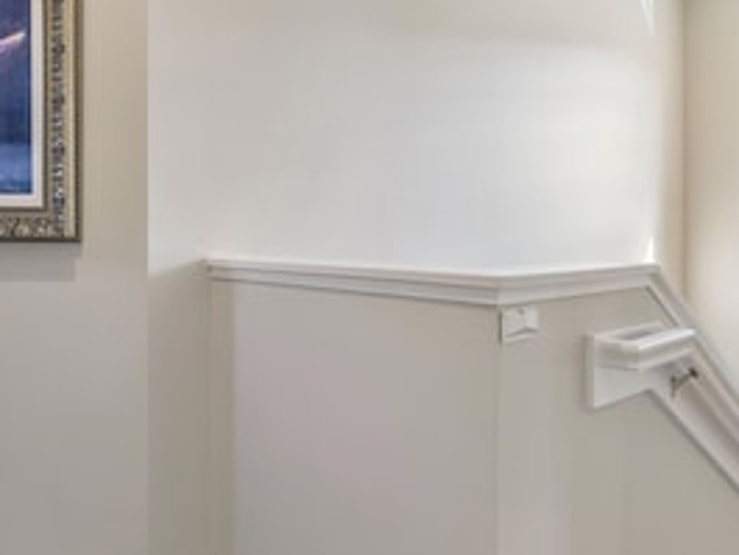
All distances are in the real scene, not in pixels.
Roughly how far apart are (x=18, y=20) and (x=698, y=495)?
2183 mm

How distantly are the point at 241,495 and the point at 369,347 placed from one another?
71 centimetres

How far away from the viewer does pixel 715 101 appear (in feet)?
13.7

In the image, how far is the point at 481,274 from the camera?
1.39m

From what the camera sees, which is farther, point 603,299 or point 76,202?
point 76,202

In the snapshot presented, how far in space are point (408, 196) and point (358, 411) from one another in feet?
4.25

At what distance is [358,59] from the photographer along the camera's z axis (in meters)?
2.62

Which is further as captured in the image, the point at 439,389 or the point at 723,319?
the point at 723,319

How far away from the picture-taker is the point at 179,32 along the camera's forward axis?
2102 mm

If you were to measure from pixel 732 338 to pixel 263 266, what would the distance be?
10.6 ft

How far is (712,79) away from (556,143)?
54.5 inches

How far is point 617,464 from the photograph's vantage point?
1.72m

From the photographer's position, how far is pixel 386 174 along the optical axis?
9.02 ft

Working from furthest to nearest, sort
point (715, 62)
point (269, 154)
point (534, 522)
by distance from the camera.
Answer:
point (715, 62) > point (269, 154) > point (534, 522)

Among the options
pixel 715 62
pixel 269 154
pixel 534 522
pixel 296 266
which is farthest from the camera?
pixel 715 62

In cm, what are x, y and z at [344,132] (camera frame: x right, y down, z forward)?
(-7, -50, 258)

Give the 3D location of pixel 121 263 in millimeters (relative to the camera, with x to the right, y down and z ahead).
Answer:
(-635, -43, 2067)

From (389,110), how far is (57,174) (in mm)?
1178

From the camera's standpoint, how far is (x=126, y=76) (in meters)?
2.04

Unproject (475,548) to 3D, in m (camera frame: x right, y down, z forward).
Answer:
(0.21, 0.50, 1.45)

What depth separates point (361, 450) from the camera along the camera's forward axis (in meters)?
1.71

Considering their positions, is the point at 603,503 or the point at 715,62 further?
the point at 715,62

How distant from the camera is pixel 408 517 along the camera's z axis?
1.60m
